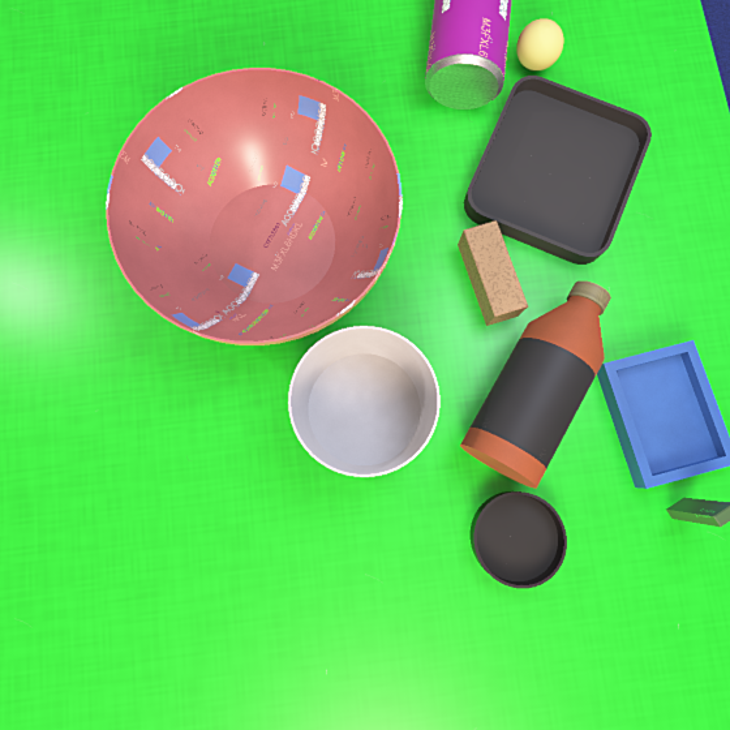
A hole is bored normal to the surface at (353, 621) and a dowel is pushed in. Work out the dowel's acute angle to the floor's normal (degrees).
0
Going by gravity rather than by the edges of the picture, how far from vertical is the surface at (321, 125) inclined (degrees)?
31
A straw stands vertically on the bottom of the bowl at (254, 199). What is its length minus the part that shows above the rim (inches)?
3.1
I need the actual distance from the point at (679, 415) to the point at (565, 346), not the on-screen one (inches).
5.1
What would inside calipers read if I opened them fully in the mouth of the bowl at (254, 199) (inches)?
8.2
